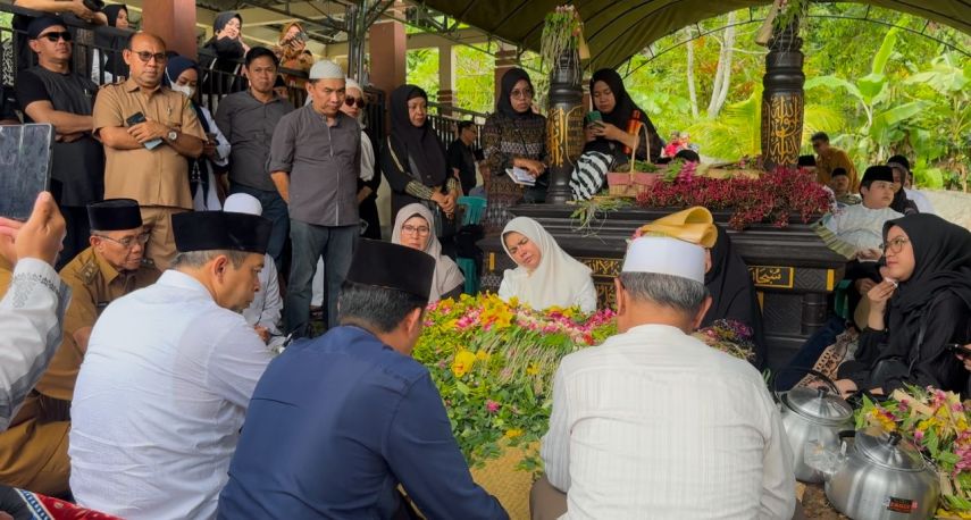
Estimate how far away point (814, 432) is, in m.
2.586
